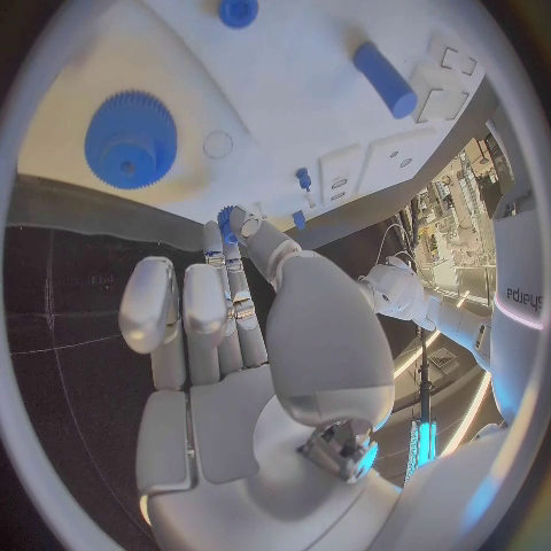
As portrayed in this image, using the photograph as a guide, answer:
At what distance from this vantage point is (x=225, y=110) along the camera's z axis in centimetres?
7.7

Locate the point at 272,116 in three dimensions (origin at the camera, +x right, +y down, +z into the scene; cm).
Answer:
(0.1, -8.9, 8.7)

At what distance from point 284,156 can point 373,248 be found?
79.1 centimetres

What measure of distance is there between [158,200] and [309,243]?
19.67 inches

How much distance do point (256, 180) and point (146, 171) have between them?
113 mm

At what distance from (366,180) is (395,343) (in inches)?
59.75

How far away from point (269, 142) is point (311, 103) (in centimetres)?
4.3

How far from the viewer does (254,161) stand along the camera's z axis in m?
0.13

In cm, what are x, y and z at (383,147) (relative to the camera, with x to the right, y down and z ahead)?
(13.6, -12.2, 13.2)

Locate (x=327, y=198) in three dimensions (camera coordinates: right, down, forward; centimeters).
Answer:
(9.3, -10.0, 23.2)

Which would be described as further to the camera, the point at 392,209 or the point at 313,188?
the point at 392,209

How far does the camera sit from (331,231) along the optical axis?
19.31 inches

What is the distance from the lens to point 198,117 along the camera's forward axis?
0.07 meters

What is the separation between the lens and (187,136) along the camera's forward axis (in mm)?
83

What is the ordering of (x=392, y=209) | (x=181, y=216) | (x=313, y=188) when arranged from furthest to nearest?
1. (x=392, y=209)
2. (x=313, y=188)
3. (x=181, y=216)

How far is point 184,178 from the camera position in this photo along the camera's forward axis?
0.12 meters

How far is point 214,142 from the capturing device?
98 millimetres

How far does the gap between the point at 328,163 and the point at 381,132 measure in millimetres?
72

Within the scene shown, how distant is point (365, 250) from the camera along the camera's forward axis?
72.4 centimetres

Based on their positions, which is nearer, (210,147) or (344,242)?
(210,147)

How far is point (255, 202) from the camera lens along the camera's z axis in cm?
19.9

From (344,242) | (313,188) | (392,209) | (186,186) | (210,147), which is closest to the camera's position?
(210,147)
